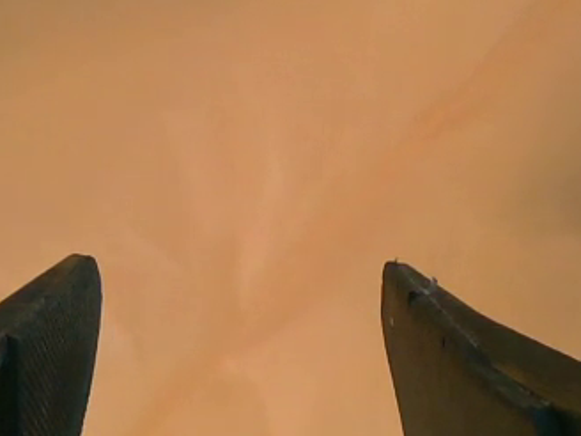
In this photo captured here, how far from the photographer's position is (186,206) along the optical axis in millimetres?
244

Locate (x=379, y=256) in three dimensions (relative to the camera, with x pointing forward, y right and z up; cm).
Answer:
(29.2, 3.6, -1.5)

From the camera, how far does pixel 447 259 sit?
12.25 inches

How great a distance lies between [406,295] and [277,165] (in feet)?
0.453

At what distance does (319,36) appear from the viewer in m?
0.255

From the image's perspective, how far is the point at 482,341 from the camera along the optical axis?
0.100 meters

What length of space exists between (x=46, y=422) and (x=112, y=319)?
0.131 meters

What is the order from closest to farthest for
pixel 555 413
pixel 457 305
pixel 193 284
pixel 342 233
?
pixel 555 413, pixel 457 305, pixel 193 284, pixel 342 233

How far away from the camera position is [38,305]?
0.109 m

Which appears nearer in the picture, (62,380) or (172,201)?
(62,380)

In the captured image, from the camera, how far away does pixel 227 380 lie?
268 mm

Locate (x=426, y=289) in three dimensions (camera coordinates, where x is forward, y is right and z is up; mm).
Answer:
(124, 23, -12)

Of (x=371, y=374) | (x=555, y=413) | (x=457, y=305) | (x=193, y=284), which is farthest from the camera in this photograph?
(x=371, y=374)

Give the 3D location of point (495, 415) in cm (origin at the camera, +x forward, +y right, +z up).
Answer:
(8.5, 2.4, -2.3)

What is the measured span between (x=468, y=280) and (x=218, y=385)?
12.5cm

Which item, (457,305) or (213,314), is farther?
(213,314)

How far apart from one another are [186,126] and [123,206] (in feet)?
0.115

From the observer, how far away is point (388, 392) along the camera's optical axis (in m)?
0.311

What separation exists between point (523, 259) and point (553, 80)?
3.29 inches

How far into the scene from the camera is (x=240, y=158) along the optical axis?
9.83 inches

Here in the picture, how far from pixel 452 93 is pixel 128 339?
0.164 m

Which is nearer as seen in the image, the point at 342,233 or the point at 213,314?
the point at 213,314

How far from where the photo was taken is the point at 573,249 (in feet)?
1.155
